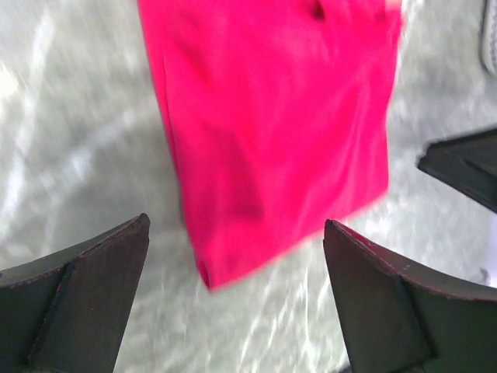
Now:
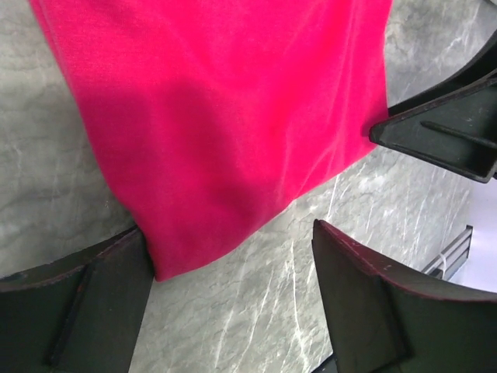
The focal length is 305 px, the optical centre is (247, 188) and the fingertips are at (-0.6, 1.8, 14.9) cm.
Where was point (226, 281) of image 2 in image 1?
[255, 294]
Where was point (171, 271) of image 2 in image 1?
[218, 280]
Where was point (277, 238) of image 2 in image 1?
[295, 264]
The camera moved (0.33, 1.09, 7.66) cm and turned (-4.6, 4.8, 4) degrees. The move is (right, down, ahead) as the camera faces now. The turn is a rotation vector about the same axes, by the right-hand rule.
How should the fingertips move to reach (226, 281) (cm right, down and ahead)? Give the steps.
Same point in image 1: (255, 294)
Lens distortion: small
Without the rotation = (255, 294) rotated by (4.6, -4.8, -4) degrees = (236, 267)
Parallax in y = 267 - 281 = -14 px
Pixels from centre = 267 - 188 = 79 px
Depth = (focal length * move down - pixels from centre * move ahead) / parallax = (305 * 1.09 - 79 * 7.66) / (-14) = (332.45 - 605.14) / (-14) = -272.69 / (-14) = 19.5 cm
Right of the camera = (x - centre x) * depth / focal length = (226 - 247) * 19.5 / 305 = -1.3 cm
Down from the camera = (y - centre y) * depth / focal length = (281 - 188) * 19.5 / 305 = 5.9 cm
From the fingertips = (right, down, depth) - fingertips = (-1.3, 5.9, 19.5) - (-0.6, 1.8, 14.9) = (-0.7, 4.1, 4.6) cm
If I closed now, would that point be between the fingertips? no
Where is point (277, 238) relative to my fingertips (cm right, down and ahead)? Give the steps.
Same point in image 1: (295, 264)
Lens distortion: small
Without the rotation = (295, 264) rotated by (4.6, -4.8, -4) degrees = (273, 235)
Parallax in x = 273 - 277 = -4 px, too small to triangulate
Depth by eye ~ 21.7 cm
Right of the camera = (x - centre x) * depth / focal length = (277 - 247) * 21.7 / 305 = 2.1 cm
Down from the camera = (y - centre y) * depth / focal length = (238 - 188) * 21.7 / 305 = 3.6 cm
From the fingertips = (right, down, depth) - fingertips = (2.1, 3.6, 21.7) - (-0.6, 1.8, 14.9) = (2.7, 1.8, 6.8) cm
If I closed now, would that point be between the fingertips? no
